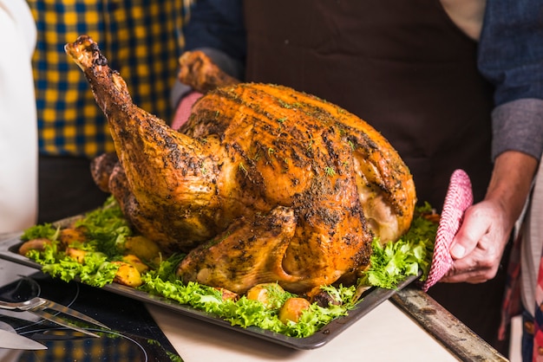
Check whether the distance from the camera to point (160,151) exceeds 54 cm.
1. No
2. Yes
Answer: 2
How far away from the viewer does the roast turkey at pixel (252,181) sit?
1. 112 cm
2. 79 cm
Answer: 1
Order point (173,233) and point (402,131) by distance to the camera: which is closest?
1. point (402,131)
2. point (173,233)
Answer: 2
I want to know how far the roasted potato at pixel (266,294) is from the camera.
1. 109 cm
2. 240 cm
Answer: 1
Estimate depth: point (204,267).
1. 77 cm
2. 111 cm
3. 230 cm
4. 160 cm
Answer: 2
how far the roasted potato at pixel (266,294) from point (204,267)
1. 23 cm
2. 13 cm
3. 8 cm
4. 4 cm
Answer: 3
